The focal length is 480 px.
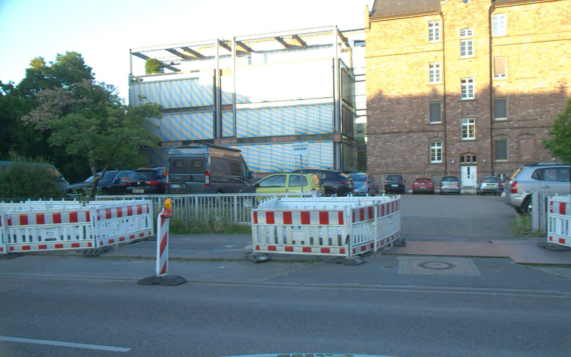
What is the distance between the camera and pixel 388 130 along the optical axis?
4969cm

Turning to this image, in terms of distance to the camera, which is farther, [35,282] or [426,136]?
[426,136]

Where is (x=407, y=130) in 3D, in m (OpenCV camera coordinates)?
(12.00, -4.44, 49.12)

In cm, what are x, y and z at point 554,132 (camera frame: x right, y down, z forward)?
(2087, -323, 3795)

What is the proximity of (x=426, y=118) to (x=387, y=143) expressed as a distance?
14.9ft

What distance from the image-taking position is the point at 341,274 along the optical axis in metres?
8.68

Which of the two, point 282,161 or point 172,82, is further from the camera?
point 172,82

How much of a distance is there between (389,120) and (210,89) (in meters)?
20.7

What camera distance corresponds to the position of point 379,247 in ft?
38.7

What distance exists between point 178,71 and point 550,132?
50.4m

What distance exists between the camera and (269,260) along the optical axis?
1028cm

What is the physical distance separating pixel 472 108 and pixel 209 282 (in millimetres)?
43388

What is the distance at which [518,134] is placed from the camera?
46037 millimetres

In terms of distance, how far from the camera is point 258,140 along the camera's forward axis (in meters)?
53.9

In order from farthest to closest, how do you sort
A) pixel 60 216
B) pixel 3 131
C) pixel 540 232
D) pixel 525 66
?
pixel 525 66
pixel 3 131
pixel 540 232
pixel 60 216

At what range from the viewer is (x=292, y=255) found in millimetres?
10286

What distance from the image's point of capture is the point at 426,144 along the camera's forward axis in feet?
159

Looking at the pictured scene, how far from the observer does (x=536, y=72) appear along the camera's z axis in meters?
45.5

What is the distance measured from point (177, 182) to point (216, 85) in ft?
123

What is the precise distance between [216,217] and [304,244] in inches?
153

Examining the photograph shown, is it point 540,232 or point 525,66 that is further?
point 525,66

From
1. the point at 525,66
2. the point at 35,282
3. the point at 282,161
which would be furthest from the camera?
the point at 282,161

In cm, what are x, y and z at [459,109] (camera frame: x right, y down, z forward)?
(1658, -623, 4706)
